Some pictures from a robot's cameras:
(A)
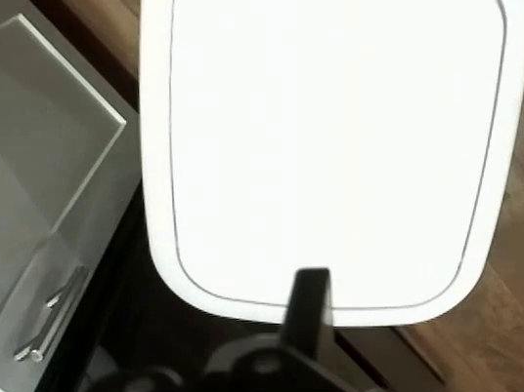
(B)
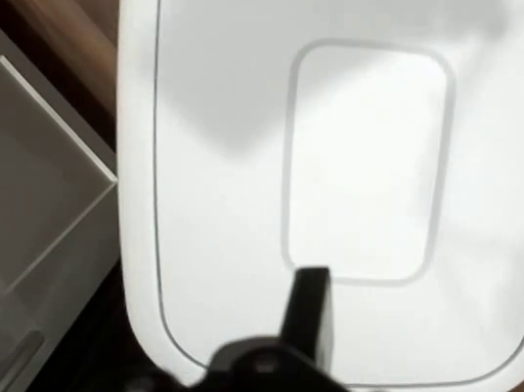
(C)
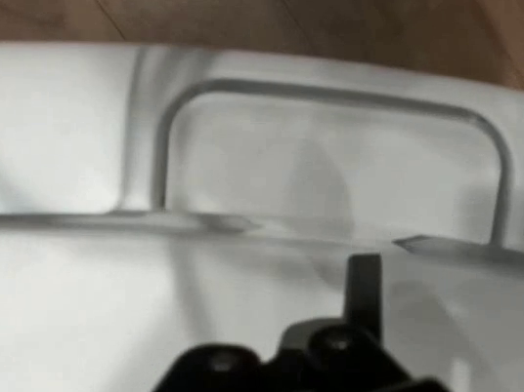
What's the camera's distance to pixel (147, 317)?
Looking through the camera, pixel (147, 317) is about 0.184 m away.
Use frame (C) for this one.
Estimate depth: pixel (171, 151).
Along the camera's viewing axis, pixel (171, 151) is 0.183 m out.
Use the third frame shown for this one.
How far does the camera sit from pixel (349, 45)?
Pixel (349, 45) sits 0.742 m from the camera.
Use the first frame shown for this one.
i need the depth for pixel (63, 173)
Pixel (63, 173) lies at roughly 0.842 m from the camera.
